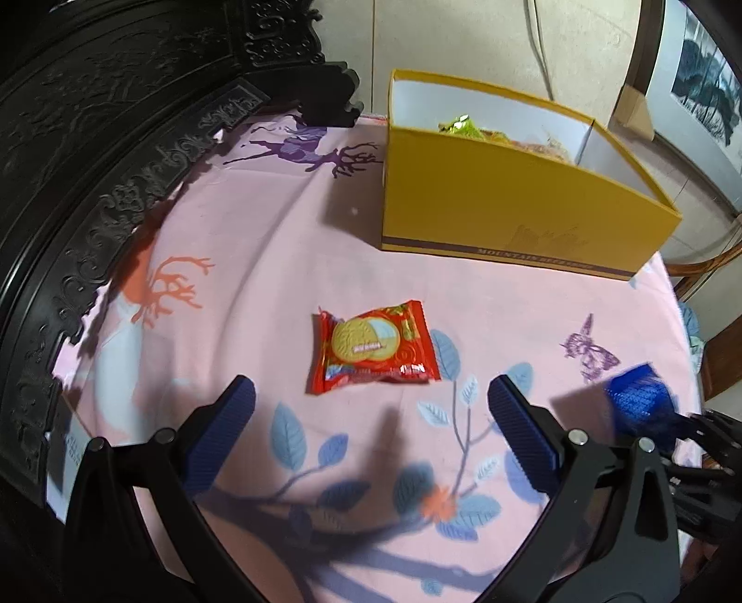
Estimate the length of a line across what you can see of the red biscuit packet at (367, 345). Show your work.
Actual span ~ 7.8 cm
Endpoints: (319, 351), (430, 338)
Span in pixels = sqrt((430 - 319)**2 + (351 - 338)**2) = 112 px
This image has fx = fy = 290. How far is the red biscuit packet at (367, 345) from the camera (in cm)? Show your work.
Distance = focal length * actual span / span in pixels = 290 * 7.8 / 112 = 20.2 cm
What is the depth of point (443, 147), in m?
0.167
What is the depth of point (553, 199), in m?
0.184
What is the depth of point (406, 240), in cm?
24.8
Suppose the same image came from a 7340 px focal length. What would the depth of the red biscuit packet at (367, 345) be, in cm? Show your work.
Distance = focal length * actual span / span in pixels = 7340 * 7.8 / 112 = 511.2 cm
